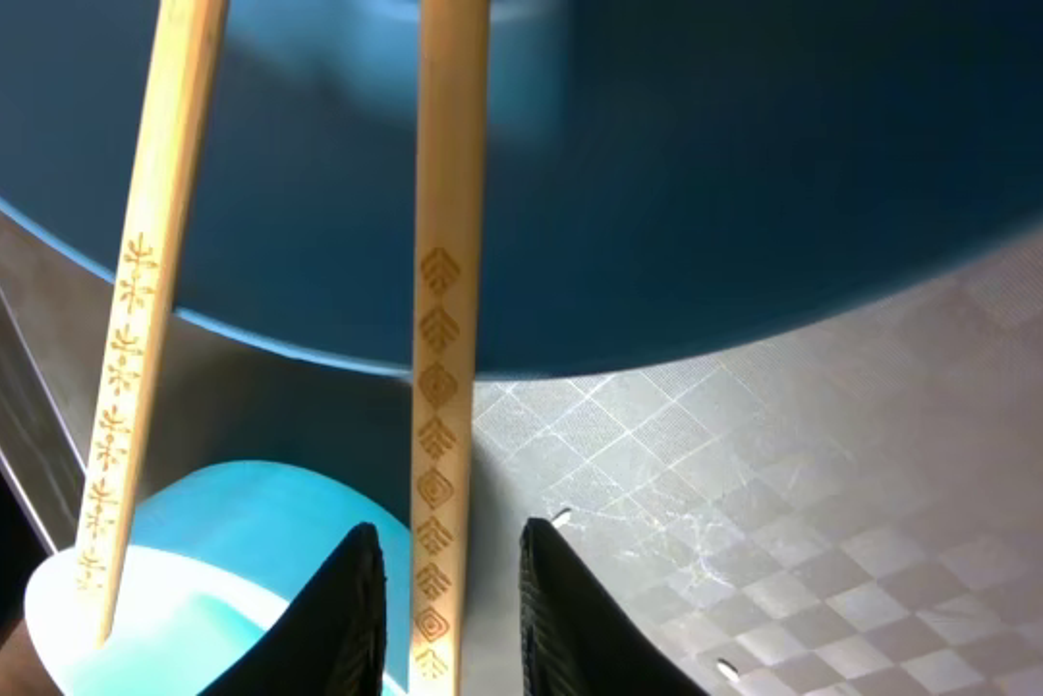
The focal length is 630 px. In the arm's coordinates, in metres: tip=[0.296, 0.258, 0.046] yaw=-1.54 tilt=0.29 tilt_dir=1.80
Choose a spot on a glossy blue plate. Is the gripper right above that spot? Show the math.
Glossy blue plate: at (767, 155)
Where the gripper would land: (436, 575)
Error right in the picture ≈ 0.036 m
Error up in the picture ≈ 0.059 m
Picture right, in the arm's axes = (cos(yaw), sin(yaw)) = (cos(-1.54), sin(-1.54)) = (0.031, -1.000)
Picture up, in the arm's axes = (-sin(yaw), cos(yaw)) = (1.000, 0.031)
Move = error right × picture right + error up × picture up = 0.036 × (0.031, -1.000) + 0.059 × (1.000, 0.031) = (0.060, -0.034) m
Goal = tip + move = (0.296, 0.258) + (0.060, -0.034) = (0.356, 0.224) m
Length of the move = √(0.060² + (-0.034)²) = 0.069 m
Lined up (within 0.02 m)? 0.069 ≥ 0.02, so no
